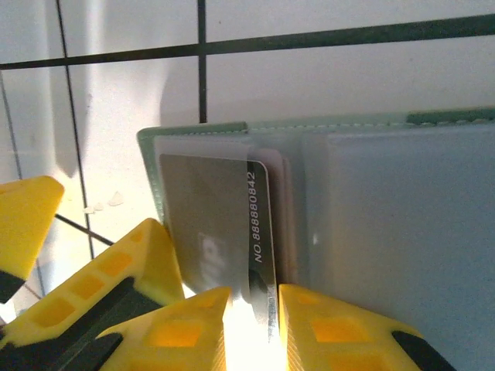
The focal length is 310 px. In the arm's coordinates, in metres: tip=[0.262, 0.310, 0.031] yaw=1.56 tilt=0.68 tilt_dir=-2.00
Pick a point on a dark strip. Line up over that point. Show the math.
Dark strip: pixel (478, 25)
Where the gripper would land: (260, 296)
Gap right in the picture ≈ 0.047 m
Gap up in the picture ≈ 0.073 m
Picture right, in the arm's axes = (cos(yaw), sin(yaw)) = (cos(1.56), sin(1.56)) = (0.011, 1.000)
Picture up, in the arm's axes = (-sin(yaw), cos(yaw)) = (-1.000, 0.011)
Move = gap right × picture right + gap up × picture up = 0.047 × (0.011, 1.000) + 0.073 × (-1.000, 0.011) = (-0.072, 0.048) m
Target = tip + move = (0.262, 0.310) + (-0.072, 0.048) = (0.190, 0.358) m
Length of the move = √((-0.072)² + 0.048²) = 0.087 m
Lined up before the move (within 0.02 m)? 0.087 ≥ 0.02, so no
